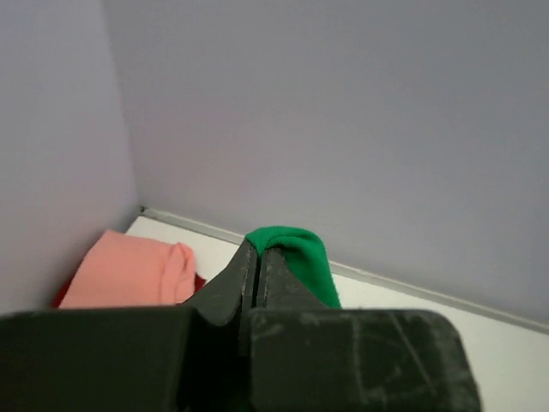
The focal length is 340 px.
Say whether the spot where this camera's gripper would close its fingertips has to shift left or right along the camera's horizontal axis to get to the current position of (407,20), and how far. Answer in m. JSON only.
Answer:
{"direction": "right", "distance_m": 0.201}

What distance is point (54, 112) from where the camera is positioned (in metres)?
0.537

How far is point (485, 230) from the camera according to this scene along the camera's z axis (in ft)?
2.298

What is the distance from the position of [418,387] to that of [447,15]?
586 millimetres

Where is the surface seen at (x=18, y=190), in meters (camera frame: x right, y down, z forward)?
(-0.400, -0.032, 0.514)

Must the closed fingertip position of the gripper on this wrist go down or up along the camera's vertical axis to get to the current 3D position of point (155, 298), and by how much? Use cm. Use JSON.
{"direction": "down", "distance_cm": 16.2}

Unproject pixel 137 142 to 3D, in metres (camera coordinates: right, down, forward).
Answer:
(-0.324, -0.158, 0.778)

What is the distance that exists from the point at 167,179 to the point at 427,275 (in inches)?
27.09

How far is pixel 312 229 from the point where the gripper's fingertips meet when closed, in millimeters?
680

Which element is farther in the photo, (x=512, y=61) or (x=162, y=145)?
(x=162, y=145)

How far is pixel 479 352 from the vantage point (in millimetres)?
770

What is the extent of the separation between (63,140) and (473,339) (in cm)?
96.7

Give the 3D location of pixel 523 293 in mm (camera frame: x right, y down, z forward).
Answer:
(589, 198, 791)

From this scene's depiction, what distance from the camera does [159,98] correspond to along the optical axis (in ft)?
2.248

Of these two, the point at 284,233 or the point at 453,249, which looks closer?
the point at 284,233

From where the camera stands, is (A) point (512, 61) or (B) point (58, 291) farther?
(B) point (58, 291)

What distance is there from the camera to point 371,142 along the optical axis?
63.6 cm

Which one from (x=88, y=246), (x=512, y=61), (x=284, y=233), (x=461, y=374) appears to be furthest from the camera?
(x=88, y=246)

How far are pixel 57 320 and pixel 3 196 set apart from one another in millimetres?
595

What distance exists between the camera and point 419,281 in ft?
2.788

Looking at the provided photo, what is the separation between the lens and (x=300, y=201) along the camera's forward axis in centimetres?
77.4

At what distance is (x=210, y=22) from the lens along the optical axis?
0.564m

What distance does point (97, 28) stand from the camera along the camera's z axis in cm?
57.6

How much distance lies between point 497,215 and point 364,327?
772 mm

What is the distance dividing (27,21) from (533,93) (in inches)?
29.20

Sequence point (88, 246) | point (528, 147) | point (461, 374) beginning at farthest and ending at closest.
point (88, 246), point (528, 147), point (461, 374)

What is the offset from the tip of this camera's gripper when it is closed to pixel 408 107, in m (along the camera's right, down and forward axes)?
(0.234, -0.194, 0.427)
